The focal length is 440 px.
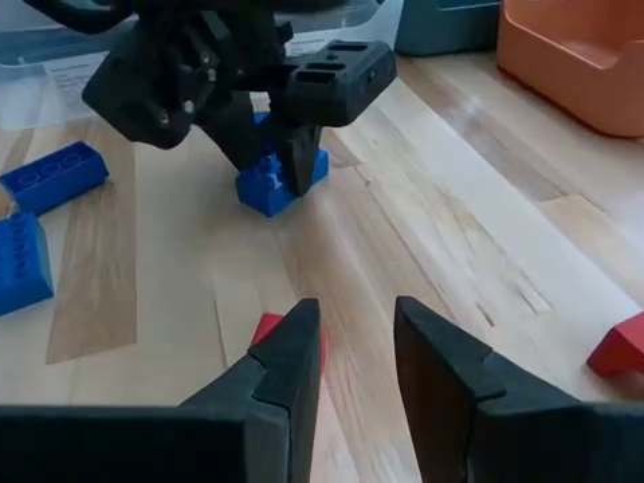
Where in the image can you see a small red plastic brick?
(264,330)

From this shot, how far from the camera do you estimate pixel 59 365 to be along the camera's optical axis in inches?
8.56

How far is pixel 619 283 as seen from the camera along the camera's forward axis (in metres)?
0.248

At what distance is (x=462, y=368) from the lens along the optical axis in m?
0.069

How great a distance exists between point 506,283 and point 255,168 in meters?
0.171

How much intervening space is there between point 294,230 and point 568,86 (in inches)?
10.62

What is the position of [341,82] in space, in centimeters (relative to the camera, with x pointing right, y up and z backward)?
(0.9, 7.2, -20.0)

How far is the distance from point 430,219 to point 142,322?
0.615ft

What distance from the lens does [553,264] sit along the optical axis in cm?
26.0

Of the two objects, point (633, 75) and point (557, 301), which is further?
point (633, 75)

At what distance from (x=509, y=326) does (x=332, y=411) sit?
103 mm

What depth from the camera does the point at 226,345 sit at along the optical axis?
22.4cm

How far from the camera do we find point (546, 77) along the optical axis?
39.1 centimetres

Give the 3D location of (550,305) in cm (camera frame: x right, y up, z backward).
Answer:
(12.4, -3.5, -23.8)

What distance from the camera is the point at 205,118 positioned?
268mm

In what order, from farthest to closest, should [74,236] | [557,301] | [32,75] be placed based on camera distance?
[32,75] > [74,236] > [557,301]

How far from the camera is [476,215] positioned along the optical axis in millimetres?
293

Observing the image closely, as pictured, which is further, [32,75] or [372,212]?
[32,75]
